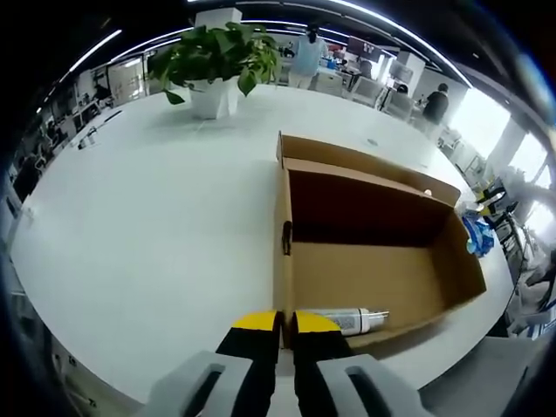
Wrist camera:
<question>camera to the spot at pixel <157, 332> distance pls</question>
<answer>136 millimetres.</answer>
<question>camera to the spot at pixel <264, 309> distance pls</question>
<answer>175 millimetres.</answer>
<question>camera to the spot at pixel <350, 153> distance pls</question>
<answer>316 millimetres.</answer>
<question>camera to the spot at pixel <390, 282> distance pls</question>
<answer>198 millimetres.</answer>
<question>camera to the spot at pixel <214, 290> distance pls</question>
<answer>181 millimetres.</answer>
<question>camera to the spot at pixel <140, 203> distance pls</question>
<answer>247 millimetres.</answer>
